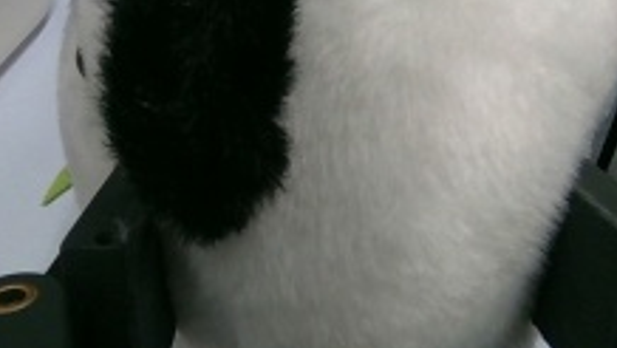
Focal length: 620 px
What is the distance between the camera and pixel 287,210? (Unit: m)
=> 0.077 meters
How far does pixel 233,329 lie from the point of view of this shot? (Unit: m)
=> 0.085 meters
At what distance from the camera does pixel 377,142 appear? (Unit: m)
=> 0.074 meters
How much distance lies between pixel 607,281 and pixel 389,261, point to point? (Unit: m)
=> 0.026 meters
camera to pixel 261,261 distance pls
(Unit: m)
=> 0.080 meters
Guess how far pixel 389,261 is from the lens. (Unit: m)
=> 0.077 meters
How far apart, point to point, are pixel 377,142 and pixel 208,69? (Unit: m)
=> 0.022 meters
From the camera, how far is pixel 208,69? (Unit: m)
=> 0.071 meters
